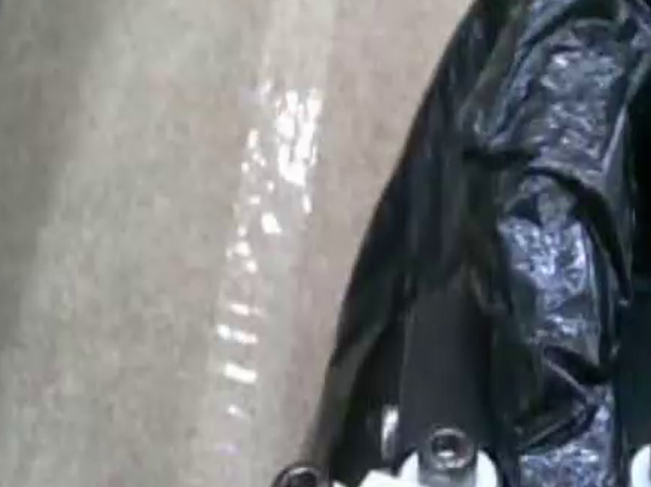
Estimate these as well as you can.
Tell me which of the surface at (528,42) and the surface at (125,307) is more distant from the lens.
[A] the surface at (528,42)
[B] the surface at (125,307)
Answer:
B
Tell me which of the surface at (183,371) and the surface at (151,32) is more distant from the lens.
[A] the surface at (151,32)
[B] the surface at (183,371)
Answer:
A
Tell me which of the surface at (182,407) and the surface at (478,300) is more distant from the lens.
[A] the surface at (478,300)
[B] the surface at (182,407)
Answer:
B
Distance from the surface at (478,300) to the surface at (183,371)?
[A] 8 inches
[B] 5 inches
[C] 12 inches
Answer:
C
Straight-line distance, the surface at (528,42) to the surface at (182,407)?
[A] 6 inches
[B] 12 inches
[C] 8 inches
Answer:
B
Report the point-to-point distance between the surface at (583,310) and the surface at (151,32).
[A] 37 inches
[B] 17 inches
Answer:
B
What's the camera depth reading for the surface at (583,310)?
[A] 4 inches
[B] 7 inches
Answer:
A
